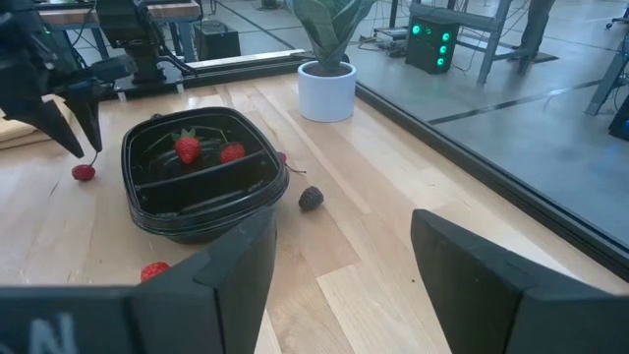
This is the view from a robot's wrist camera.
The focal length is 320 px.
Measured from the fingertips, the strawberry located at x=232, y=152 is 318 mm away.
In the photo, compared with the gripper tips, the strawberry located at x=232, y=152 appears higher.
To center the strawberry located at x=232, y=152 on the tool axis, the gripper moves 113 mm left and 59 mm down.
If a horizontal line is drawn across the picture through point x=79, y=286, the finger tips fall above it.
